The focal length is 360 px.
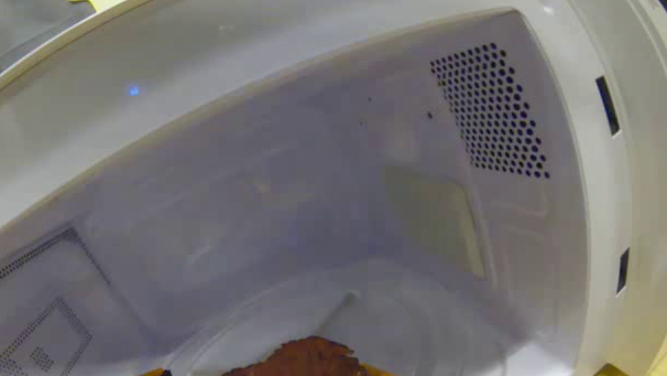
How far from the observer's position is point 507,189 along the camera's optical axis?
154 millimetres

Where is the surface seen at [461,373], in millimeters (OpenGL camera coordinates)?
(79, -110, -164)

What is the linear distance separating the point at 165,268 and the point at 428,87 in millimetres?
302

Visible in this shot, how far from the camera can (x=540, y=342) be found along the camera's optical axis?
156 millimetres

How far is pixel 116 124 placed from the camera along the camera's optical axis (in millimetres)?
55

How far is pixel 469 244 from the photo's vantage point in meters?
0.207

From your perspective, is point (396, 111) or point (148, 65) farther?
point (396, 111)

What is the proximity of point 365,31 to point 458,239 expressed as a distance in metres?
0.184

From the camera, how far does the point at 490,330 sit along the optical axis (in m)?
0.186

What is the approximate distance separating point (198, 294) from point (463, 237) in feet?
0.888

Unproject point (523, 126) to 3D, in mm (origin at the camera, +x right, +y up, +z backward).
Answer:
(77, 30, -125)

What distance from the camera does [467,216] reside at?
20.0 centimetres

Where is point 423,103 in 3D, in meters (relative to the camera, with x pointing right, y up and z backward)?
(0.052, 0.054, -0.191)

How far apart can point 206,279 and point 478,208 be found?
0.909ft

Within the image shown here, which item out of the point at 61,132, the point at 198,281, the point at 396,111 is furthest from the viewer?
the point at 198,281

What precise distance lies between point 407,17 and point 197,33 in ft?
0.138

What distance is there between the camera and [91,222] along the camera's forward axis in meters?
0.284

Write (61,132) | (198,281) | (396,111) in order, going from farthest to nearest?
(198,281), (396,111), (61,132)

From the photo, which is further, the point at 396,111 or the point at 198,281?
the point at 198,281

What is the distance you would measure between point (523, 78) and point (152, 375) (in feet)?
0.640

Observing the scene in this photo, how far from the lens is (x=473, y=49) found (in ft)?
0.406

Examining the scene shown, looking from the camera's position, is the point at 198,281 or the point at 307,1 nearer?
the point at 307,1

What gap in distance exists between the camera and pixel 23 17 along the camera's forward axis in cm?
34.3
